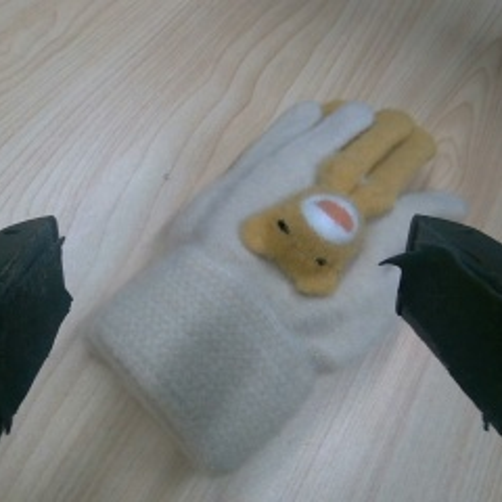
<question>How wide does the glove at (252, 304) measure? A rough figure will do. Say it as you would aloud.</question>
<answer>four inches</answer>
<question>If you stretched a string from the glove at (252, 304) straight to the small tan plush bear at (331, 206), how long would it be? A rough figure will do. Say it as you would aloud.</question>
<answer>two inches</answer>
